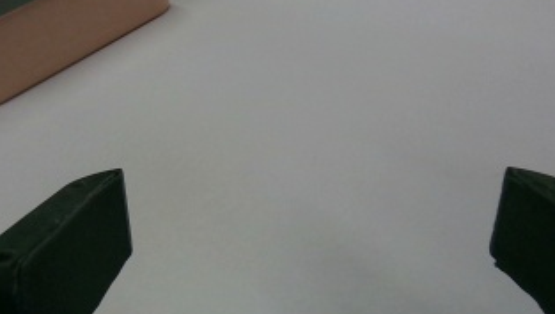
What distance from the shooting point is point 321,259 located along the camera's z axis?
18.6 centimetres

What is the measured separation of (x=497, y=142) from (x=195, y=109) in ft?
0.68

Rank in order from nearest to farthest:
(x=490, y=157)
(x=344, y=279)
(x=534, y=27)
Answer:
(x=344, y=279), (x=490, y=157), (x=534, y=27)

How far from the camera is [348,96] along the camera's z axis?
10.71 inches

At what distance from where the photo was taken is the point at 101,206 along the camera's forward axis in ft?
0.26

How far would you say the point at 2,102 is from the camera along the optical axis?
38.2cm

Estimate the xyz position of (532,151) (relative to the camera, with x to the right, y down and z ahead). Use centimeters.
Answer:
(13.6, -0.3, 20.5)

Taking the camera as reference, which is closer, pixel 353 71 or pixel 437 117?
pixel 437 117

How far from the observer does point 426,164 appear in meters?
0.21

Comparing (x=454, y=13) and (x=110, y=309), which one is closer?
(x=110, y=309)

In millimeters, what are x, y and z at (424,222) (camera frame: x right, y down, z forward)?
(72, 32, 189)

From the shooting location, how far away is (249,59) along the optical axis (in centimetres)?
34.1

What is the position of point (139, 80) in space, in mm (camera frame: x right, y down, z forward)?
(-128, -71, 356)

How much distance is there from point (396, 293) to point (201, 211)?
11.5 centimetres

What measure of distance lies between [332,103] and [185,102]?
121 millimetres

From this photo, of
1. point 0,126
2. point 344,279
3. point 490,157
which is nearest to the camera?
point 344,279

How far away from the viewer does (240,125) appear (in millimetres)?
275

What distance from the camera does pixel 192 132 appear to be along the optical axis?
0.28m

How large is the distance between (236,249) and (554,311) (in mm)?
146

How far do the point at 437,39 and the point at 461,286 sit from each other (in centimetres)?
20.5

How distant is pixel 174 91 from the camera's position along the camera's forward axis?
0.33m

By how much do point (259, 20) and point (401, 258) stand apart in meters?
0.29

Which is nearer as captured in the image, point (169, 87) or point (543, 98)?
point (543, 98)
